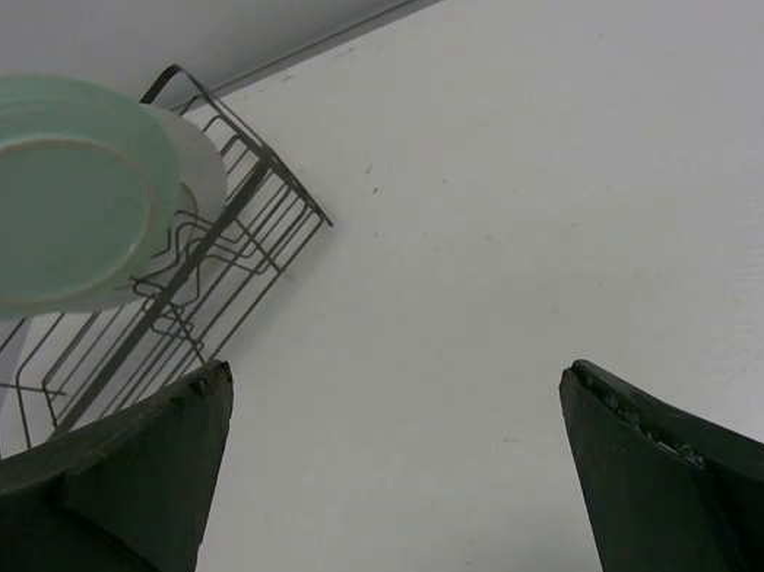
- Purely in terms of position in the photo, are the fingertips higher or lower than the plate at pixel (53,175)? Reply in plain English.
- The fingertips are lower in the photo.
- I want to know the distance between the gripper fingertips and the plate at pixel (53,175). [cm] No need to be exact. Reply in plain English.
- The gap is 33 cm.
